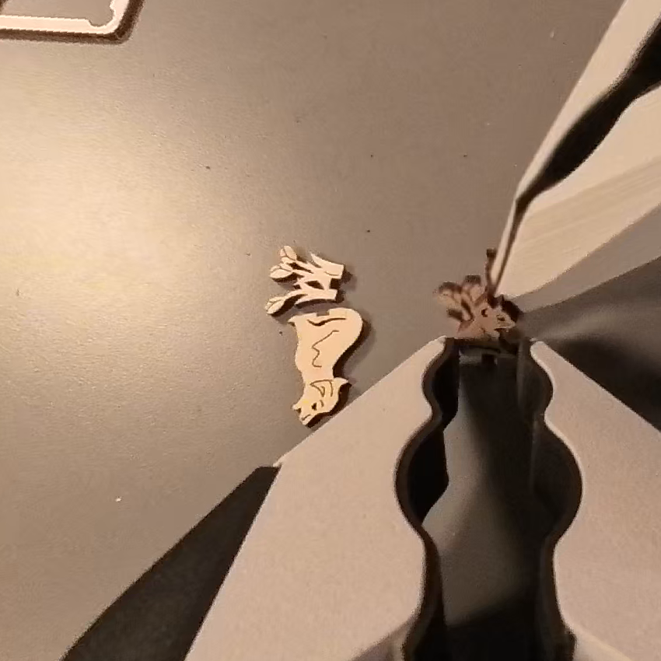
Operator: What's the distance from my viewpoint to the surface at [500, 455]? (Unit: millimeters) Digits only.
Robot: 140
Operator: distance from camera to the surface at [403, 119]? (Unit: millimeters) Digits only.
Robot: 189
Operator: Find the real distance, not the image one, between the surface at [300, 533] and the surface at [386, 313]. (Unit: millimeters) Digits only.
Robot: 89
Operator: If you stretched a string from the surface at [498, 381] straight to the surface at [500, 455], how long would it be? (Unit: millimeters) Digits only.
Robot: 19
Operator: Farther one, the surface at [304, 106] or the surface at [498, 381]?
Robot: surface at [304, 106]
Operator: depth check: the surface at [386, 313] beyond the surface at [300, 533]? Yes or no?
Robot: yes
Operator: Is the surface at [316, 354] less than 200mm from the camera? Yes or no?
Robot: yes
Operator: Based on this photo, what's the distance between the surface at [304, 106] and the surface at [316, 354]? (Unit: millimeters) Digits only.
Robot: 81
